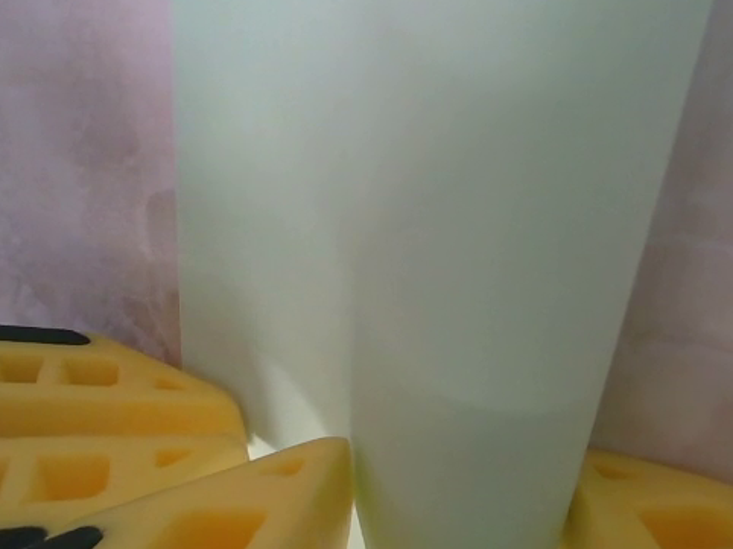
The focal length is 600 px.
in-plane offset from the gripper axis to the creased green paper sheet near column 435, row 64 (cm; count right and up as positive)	(0, 6)
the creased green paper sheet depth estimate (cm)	7
